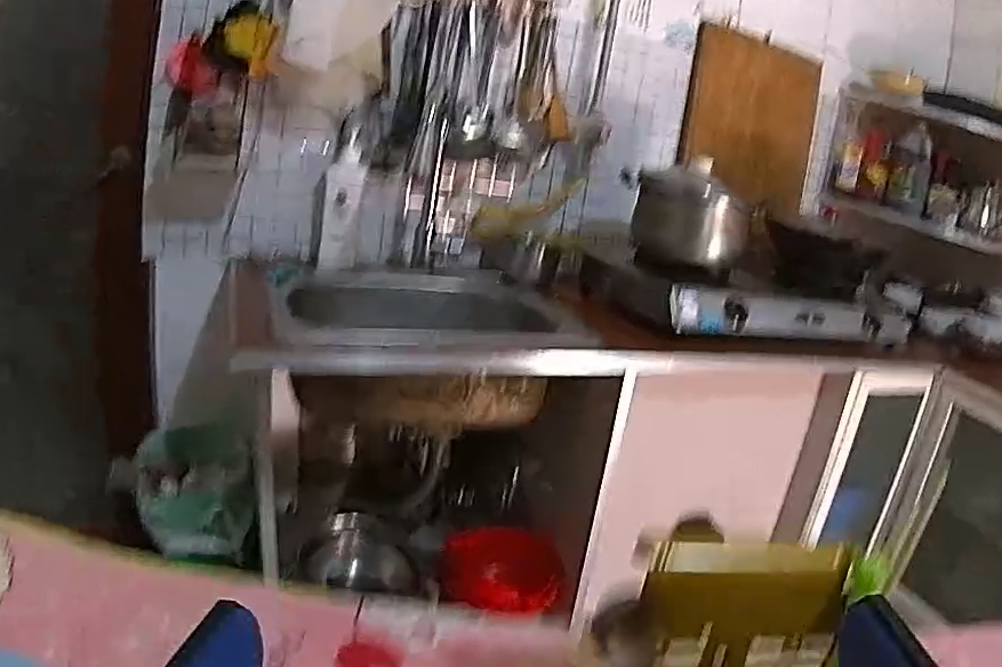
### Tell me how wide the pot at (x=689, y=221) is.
roughly 0.24m

